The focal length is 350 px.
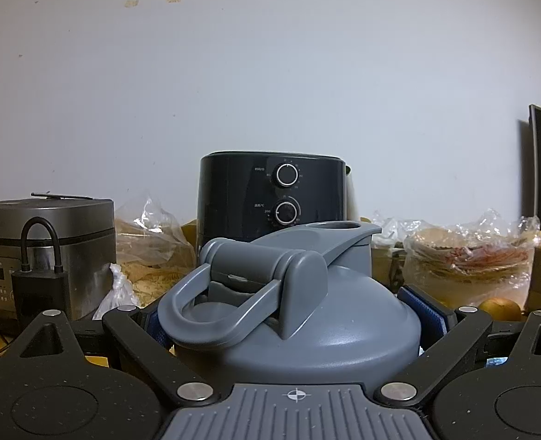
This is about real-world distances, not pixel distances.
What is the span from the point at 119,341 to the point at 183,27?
1.023 meters

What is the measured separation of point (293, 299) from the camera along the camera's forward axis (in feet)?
0.302

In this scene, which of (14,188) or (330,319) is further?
(14,188)

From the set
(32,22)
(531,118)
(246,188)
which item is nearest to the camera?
(246,188)

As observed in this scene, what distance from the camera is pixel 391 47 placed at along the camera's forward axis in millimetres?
1008

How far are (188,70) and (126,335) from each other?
95.1 cm

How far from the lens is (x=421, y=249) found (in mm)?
551

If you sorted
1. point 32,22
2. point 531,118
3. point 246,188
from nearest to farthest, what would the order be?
1. point 246,188
2. point 32,22
3. point 531,118

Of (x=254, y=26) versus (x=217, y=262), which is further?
(x=254, y=26)

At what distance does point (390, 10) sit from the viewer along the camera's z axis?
998 mm

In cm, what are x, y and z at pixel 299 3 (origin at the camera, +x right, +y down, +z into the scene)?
(8.2, -68.8, 94.0)

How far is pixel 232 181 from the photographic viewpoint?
51.5 cm

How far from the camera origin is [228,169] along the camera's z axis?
0.517 meters

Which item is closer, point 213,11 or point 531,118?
point 213,11

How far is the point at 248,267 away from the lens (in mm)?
103

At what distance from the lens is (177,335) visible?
0.301 ft

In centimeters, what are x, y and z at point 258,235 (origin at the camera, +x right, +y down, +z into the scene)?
(-1.9, 2.3, 51.2)

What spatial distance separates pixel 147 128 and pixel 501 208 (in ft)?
4.262

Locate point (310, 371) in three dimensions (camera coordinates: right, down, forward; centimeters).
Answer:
(1.0, 3.9, 8.2)

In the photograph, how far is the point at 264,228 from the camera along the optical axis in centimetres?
51.1

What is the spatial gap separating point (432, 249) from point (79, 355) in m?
0.551

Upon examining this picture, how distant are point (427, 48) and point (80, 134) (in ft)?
3.860

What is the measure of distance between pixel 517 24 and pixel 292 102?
1.251 m
